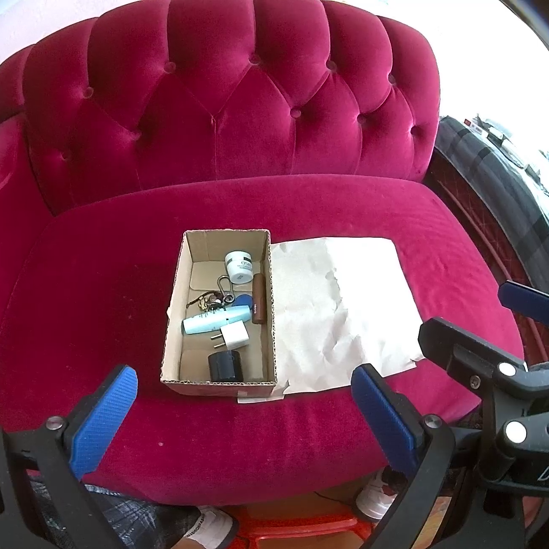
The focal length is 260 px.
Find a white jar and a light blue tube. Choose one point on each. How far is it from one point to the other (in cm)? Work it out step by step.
White jar: at (238, 265), depth ≈ 33.6 cm
Light blue tube: at (214, 320), depth ≈ 30.8 cm
Offset across the image ≈ 7.4 cm
Depth offset = 33.6 − 30.8 = 2.8 cm
Distance = √(offset across the image² + depth offset²) = √(7.4² + 2.8²) = 7.9 cm
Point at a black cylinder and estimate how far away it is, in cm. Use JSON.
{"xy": [225, 365], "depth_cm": 26.6}
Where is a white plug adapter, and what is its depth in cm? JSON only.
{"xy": [233, 337], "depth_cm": 29.2}
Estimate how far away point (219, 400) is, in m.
0.274
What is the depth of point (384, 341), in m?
0.307
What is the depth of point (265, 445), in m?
0.244
